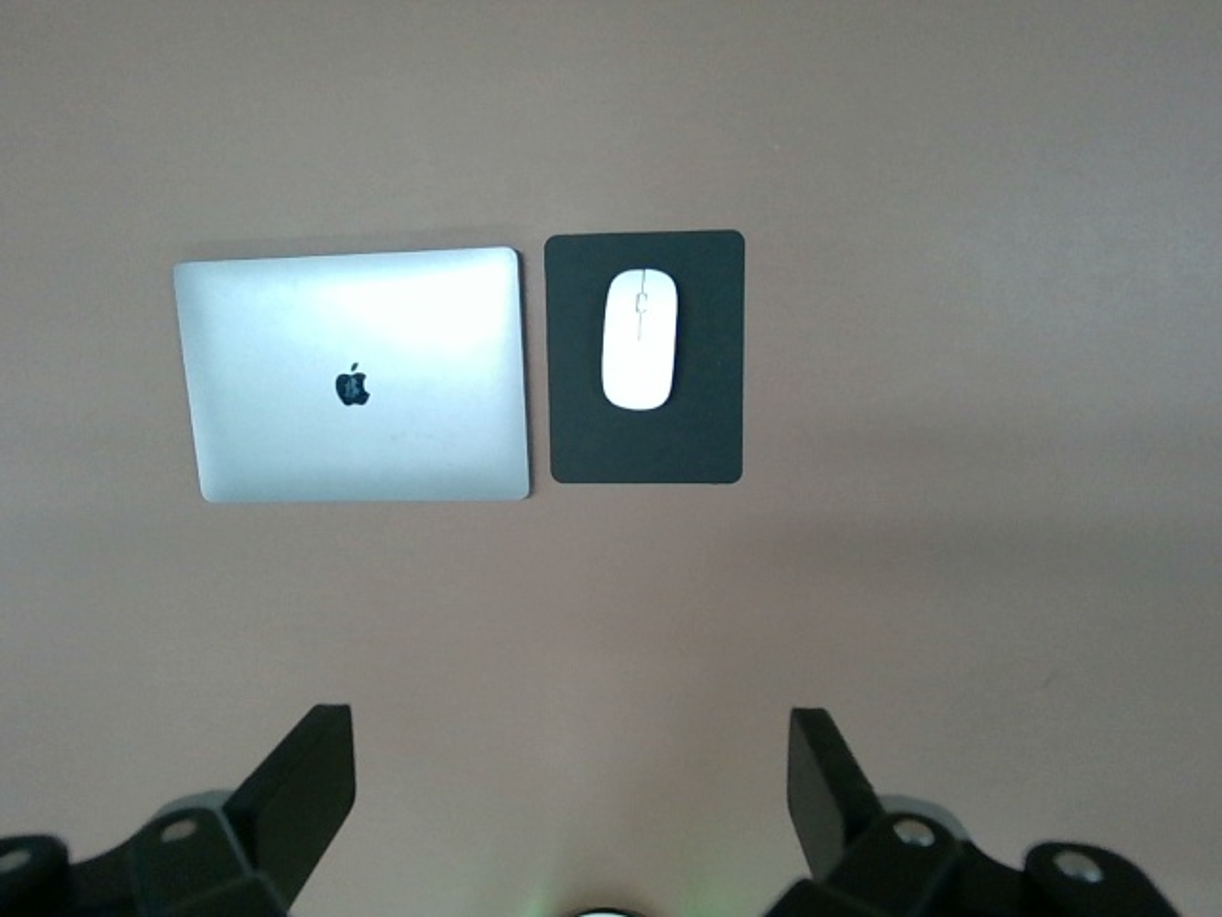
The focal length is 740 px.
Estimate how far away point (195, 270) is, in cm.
63.0
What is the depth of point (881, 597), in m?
0.64
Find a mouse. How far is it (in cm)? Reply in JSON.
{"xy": [642, 297], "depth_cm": 59.6}
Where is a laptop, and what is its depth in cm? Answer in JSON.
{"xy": [354, 377], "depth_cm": 63.3}
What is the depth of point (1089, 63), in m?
0.55
